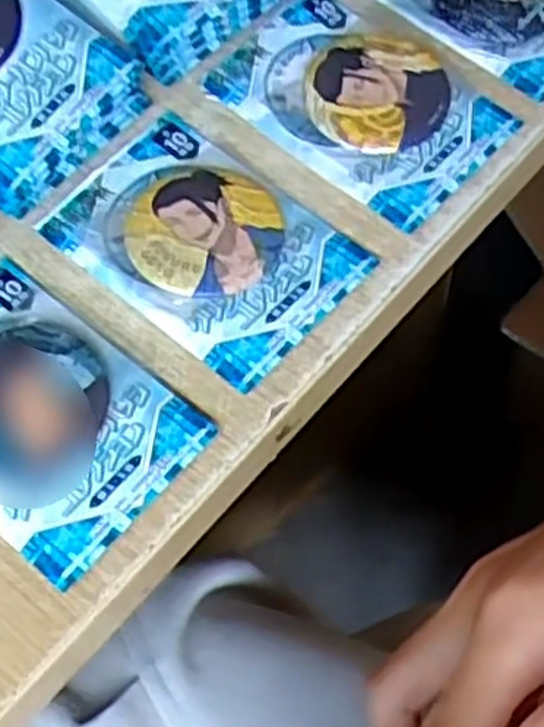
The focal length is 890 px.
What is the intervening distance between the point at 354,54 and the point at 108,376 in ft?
0.52

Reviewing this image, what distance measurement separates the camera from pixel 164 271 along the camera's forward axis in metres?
0.31

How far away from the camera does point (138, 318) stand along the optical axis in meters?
0.31

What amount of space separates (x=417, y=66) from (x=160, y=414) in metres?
0.17

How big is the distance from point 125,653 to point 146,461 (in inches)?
3.56

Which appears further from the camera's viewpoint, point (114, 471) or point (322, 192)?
point (322, 192)

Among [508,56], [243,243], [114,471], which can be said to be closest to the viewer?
[114,471]

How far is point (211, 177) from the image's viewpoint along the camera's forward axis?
0.34 meters

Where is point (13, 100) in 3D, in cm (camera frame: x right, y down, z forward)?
(-9.0, -9.1, 33.1)

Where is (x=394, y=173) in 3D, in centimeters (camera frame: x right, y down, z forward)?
(4.5, -6.9, 33.4)

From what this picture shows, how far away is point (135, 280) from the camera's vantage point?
0.32 metres

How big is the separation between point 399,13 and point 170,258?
0.15 m

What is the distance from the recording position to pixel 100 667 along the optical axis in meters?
0.33

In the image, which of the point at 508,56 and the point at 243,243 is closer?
the point at 243,243

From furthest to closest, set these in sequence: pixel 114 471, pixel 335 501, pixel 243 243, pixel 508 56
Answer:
1. pixel 335 501
2. pixel 508 56
3. pixel 243 243
4. pixel 114 471

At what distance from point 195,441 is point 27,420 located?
0.06 meters

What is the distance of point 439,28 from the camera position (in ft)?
1.21

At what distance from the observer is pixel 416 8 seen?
376 mm

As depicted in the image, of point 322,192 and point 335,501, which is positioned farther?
point 335,501

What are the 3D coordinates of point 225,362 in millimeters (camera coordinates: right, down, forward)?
(-15, 0, 299)

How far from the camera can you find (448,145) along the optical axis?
13.32 inches

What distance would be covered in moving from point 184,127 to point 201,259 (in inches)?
2.59

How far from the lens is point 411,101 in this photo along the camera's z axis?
0.34 metres
